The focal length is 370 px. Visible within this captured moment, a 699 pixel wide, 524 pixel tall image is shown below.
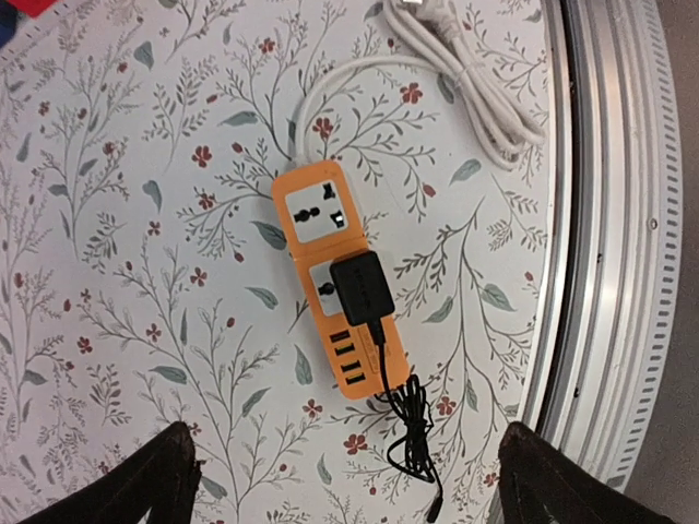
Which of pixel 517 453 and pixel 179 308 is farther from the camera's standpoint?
pixel 179 308

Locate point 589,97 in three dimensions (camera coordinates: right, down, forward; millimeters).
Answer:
(219, -144, 267)

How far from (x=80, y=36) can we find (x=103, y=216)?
0.654ft

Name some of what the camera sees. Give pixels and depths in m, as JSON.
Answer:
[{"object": "orange strip", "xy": [319, 313], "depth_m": 0.238}, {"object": "black adapter", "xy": [358, 286], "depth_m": 0.211}]

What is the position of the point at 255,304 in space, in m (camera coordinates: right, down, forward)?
(-0.068, 0.035, 0.268)

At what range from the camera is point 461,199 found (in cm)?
26.8

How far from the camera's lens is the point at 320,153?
26.7cm

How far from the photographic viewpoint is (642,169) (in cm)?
26.6

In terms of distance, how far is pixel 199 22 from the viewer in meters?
0.26

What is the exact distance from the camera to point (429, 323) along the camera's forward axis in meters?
0.27

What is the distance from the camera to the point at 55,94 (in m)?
0.26

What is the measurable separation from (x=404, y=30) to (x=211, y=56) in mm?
158

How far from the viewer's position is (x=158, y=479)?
7.0 centimetres

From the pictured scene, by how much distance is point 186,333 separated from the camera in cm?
26.8

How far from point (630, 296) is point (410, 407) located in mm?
225

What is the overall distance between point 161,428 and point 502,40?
1.461ft

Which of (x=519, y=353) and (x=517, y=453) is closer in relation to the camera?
(x=517, y=453)
